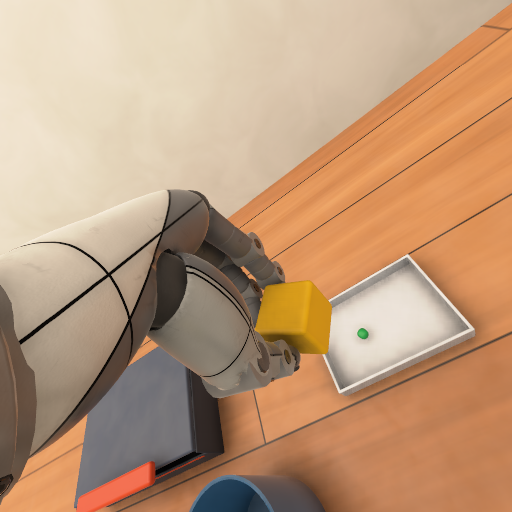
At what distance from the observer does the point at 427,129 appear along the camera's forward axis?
0.418m

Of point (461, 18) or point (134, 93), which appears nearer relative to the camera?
point (134, 93)

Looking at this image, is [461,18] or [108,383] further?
[461,18]

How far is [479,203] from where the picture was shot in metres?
0.325

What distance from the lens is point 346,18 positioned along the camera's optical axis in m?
1.391

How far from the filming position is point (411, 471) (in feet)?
0.810

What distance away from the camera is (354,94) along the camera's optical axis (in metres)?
1.656

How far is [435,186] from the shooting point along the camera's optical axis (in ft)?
1.201

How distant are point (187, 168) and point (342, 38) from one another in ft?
3.518

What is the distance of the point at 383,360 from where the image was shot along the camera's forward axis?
11.77 inches

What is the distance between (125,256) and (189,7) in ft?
5.256

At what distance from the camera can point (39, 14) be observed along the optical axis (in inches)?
44.81

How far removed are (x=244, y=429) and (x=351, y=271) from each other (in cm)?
24.2

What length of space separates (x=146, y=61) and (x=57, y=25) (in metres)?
0.348

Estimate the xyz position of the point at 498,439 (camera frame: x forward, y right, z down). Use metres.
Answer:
(0.227, 0.194, 0.147)

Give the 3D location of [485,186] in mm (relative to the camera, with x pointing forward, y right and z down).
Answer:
(330, 267, -81)

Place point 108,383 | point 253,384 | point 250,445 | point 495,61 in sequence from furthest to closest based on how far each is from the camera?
point 495,61 → point 250,445 → point 253,384 → point 108,383

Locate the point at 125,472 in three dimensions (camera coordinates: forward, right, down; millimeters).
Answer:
(354, -163, 271)

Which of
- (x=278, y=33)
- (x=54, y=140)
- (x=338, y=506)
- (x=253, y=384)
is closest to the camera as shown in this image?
(x=253, y=384)

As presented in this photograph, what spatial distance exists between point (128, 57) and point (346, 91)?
1.157 m

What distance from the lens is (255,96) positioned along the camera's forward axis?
1.537 metres

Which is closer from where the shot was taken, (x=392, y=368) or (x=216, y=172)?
(x=392, y=368)

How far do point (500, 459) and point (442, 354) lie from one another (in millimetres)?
84
